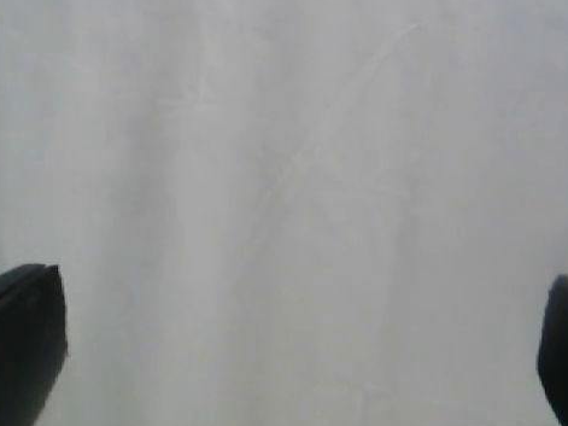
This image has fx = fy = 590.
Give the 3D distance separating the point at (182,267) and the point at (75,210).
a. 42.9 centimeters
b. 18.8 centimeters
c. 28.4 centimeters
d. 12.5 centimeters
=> d
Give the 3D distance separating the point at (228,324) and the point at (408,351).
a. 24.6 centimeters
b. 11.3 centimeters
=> a
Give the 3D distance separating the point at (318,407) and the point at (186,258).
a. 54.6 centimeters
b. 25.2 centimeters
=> b
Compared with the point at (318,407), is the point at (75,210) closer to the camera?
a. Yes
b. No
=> a
